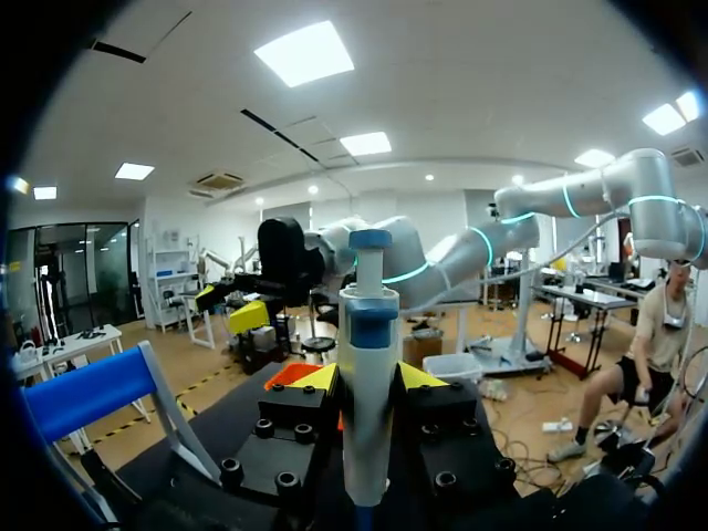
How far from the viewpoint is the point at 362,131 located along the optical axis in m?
2.469

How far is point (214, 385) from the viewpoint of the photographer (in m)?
1.722

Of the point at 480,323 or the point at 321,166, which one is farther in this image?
the point at 321,166

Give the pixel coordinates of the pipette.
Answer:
(365, 387)

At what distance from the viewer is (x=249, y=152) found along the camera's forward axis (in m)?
2.612

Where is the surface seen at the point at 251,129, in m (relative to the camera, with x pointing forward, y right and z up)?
(2.070, -1.294, 1.672)

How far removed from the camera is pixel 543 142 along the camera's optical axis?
2134 mm

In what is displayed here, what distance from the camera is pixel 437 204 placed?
16.116ft

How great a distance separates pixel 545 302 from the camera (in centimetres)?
396.5

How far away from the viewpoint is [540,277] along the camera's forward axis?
3856 mm

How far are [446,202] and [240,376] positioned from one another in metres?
4.988

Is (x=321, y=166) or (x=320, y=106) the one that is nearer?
(x=320, y=106)

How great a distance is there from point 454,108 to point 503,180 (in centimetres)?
274.0

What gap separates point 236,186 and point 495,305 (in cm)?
552.8

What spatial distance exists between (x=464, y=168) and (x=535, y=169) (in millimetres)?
1363

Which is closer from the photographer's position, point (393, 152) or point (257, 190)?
point (393, 152)

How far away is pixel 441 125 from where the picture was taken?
2.279 m

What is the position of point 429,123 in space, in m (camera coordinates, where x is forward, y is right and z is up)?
(2.254, 0.756, 1.793)
